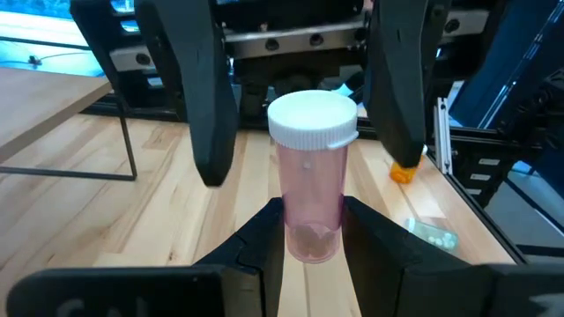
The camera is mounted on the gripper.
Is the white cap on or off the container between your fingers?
On
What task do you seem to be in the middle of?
I seem to be handling a pill bottle with grippers, perhaps passing it from one to another.
Need the farther of pixel (182, 105) and pixel (47, 252) from the camera.
Pixel (47, 252) sits farther back.
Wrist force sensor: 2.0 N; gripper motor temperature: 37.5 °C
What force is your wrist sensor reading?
The wrist force sensor reads 2.0 N.
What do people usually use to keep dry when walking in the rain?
An umbrella or a raincoat
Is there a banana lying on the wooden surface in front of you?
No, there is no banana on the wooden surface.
